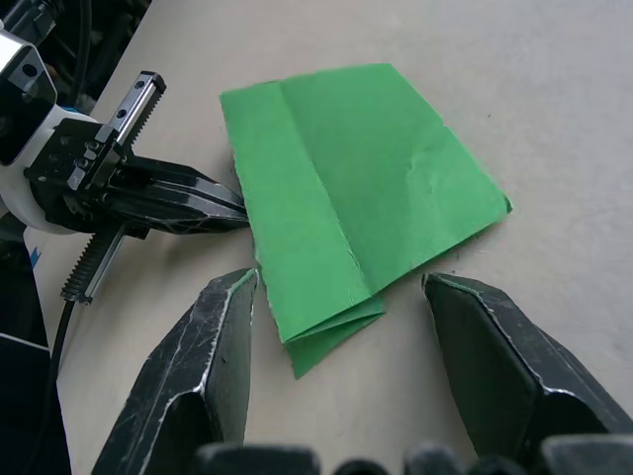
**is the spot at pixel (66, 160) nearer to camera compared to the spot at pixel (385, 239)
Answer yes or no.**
no

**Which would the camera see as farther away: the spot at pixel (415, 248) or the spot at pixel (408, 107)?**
the spot at pixel (408, 107)

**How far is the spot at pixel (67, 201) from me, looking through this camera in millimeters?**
about 172 mm

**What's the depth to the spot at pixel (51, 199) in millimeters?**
about 170 mm

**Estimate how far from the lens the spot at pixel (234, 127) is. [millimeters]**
about 174 mm

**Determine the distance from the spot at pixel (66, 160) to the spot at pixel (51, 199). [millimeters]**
about 19 mm

